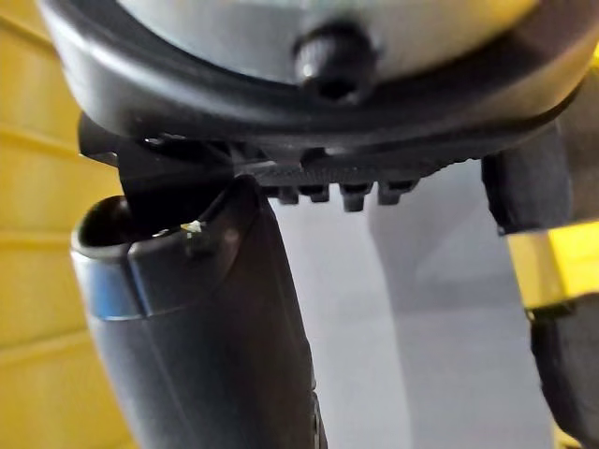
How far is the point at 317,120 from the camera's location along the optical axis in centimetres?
6.0

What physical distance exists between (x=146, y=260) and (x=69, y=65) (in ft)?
0.133

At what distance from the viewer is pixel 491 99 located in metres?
0.058

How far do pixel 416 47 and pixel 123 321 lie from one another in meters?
0.078

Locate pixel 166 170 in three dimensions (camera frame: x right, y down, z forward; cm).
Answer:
(-3.0, -1.3, 6.2)

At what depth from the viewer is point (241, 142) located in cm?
6.2

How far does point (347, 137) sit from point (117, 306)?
0.059 m

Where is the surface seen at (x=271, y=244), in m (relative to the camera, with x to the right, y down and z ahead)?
(-0.009, 0.004, 0.072)

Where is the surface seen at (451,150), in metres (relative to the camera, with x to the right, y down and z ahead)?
(0.037, -0.020, 0.073)

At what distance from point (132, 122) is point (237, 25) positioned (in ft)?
0.090

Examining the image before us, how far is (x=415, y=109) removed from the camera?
0.203ft

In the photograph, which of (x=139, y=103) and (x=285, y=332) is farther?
(x=285, y=332)

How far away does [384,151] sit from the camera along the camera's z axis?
0.071 meters

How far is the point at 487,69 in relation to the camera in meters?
0.056

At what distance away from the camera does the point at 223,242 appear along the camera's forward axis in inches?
2.36

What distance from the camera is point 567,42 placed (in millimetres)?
49

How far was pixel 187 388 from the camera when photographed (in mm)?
60

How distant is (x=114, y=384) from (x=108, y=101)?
0.197 feet
